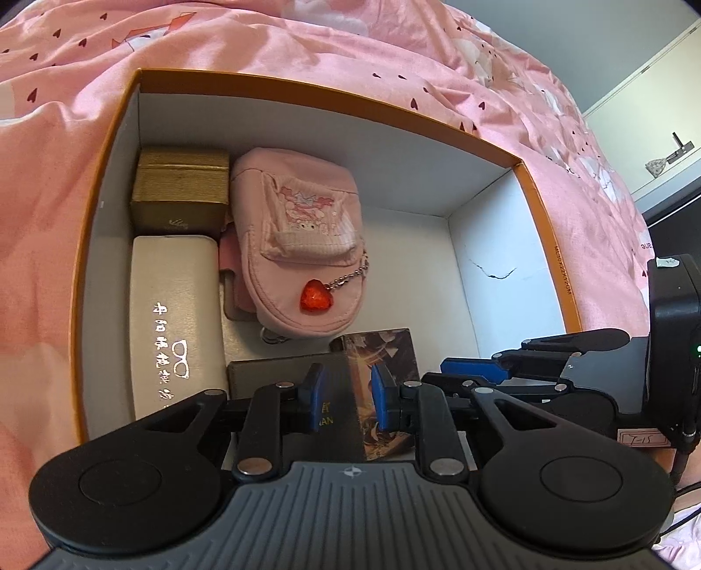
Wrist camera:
Which is the far one, pixel <391, 293> or pixel <232, 364>? Format: JSON -> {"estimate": "pixel <391, 293>"}
Pick the farther one: pixel <595, 240> or pixel <95, 361>. Format: JSON -> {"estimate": "pixel <595, 240>"}
How far from the camera would you say pixel <217, 408> is in millimetres? Format: JSON -> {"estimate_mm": 83}
Estimate the distance between the camera and pixel <455, 69>. Give it in millimetres. Format: JSON -> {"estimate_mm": 457}
